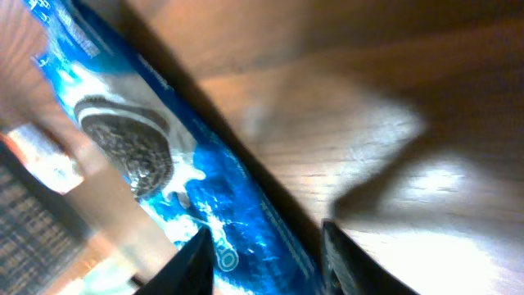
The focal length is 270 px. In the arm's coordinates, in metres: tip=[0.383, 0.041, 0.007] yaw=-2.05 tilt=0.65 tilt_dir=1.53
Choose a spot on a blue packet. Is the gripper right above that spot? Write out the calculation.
Blue packet: at (195, 189)
Going straight down, the gripper lands at: (260, 241)
Gap right in the picture ≈ -0.025 m
Gap up in the picture ≈ 0.016 m
Picture right, in the arm's axes = (cos(yaw), sin(yaw)) = (cos(-2.05), sin(-2.05)) = (-0.461, -0.887)
Picture up, in the arm's axes = (-sin(yaw), cos(yaw)) = (0.887, -0.461)
Move = gap right × picture right + gap up × picture up = -0.025 × (-0.461, -0.887) + 0.016 × (0.887, -0.461) = (0.026, 0.015) m
Target = tip + move = (0.383, 0.041) + (0.026, 0.015) = (0.409, 0.056) m
Length of the move = √(0.026² + 0.015²) = 0.030 m
Lined up (within 0.02 m)? 0.030 ≥ 0.02, so no
